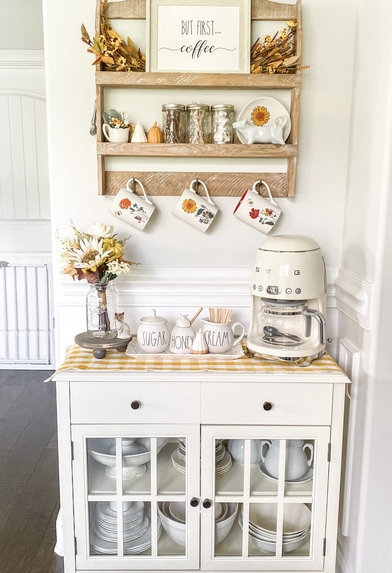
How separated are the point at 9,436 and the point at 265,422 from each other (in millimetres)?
1907

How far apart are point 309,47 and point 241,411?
1.19 m

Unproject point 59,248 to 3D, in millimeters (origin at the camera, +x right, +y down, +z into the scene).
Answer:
(-488, -136, 1915)

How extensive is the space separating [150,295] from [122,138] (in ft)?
1.76

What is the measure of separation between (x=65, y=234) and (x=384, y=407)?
1.19 m

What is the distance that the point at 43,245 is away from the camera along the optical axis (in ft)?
12.7

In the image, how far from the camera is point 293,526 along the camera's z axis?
157cm

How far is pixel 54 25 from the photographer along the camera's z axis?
1758 mm

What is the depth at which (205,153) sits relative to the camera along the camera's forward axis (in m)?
1.73

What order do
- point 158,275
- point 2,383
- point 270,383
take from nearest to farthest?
point 270,383, point 158,275, point 2,383

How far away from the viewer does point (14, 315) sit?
3912mm

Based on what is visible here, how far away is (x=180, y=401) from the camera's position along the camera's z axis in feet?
4.98

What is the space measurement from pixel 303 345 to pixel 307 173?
2.02 feet

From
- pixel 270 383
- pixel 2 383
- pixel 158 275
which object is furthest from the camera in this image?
pixel 2 383

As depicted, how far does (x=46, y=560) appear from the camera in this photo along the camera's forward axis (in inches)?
75.5

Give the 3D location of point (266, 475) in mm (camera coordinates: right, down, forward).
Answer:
(212, 564, 1553)

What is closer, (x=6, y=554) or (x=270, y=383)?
(x=270, y=383)

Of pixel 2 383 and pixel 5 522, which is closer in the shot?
pixel 5 522

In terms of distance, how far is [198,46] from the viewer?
1729 millimetres

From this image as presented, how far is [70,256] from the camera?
5.52 feet

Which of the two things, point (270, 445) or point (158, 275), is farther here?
point (158, 275)

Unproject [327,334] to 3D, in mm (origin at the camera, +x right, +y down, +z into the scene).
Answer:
(479, 175, 1910)

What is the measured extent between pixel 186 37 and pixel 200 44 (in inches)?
1.9
